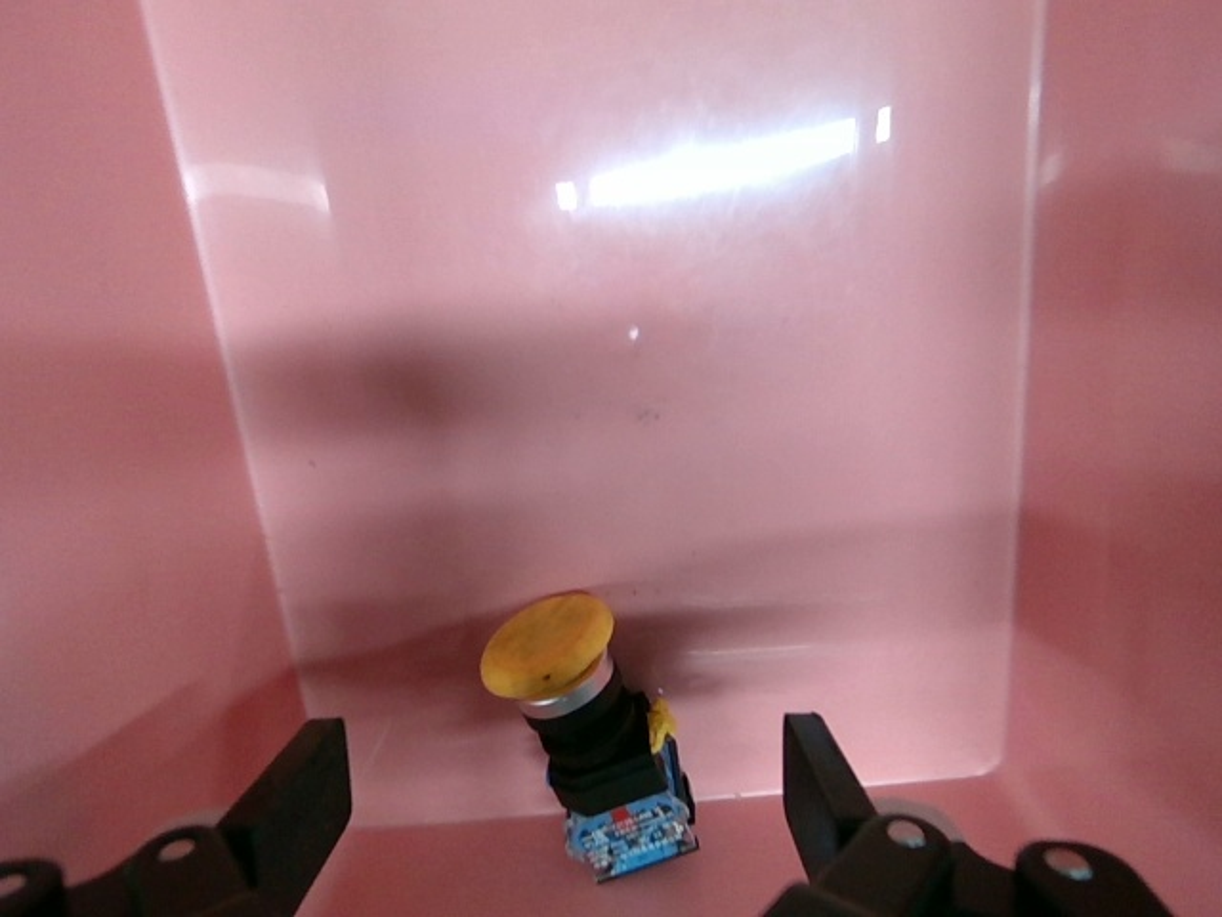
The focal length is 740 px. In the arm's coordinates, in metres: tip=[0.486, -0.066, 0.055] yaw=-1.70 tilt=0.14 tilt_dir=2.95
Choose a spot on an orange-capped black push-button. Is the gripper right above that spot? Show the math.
Orange-capped black push-button: pixel (573, 738)
Going straight down, the gripper lands at: (573, 662)
Offset right in the image ≈ -0.001 m
Offset up in the image ≈ -0.022 m
Image right, in the arm's axes = (cos(yaw), sin(yaw)) = (cos(-1.70), sin(-1.70)) = (-0.129, -0.992)
Image up, in the arm's axes = (-sin(yaw), cos(yaw)) = (0.992, -0.129)
Move = offset right × image right + offset up × image up = -0.001 × (-0.129, -0.992) + (-0.022) × (0.992, -0.129) = (-0.022, 0.004) m
Goal = tip + move = (0.486, -0.066) + (-0.022, 0.004) = (0.464, -0.062) m
Distance to move = √((-0.022)² + 0.004²) = 0.022 m
Lined up (within 0.02 m)? 0.022 ≥ 0.02, so no
